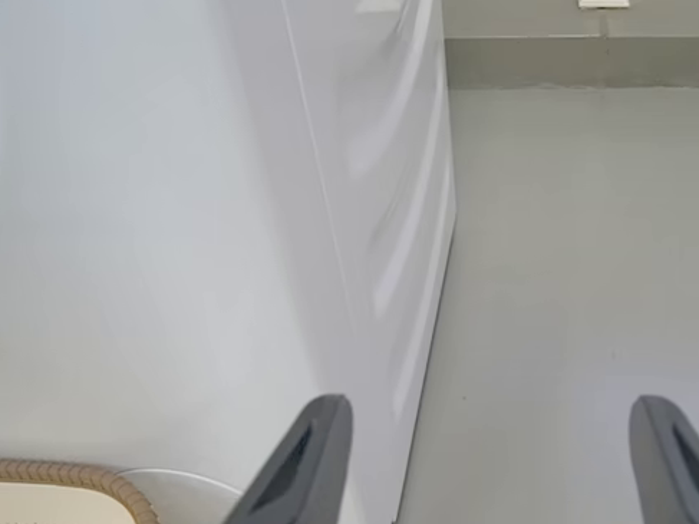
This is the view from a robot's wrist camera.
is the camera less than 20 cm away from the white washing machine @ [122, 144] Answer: no
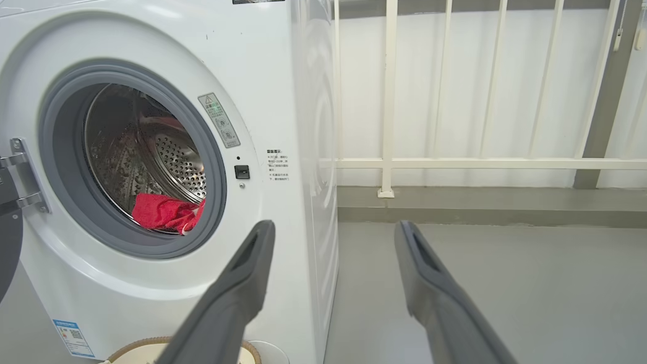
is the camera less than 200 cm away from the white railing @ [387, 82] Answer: yes
